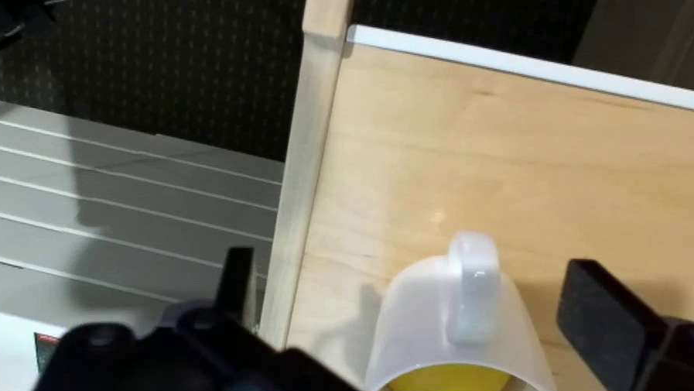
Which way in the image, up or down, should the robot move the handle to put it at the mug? Down
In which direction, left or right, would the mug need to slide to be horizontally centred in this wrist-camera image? Left
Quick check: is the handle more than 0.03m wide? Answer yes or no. No
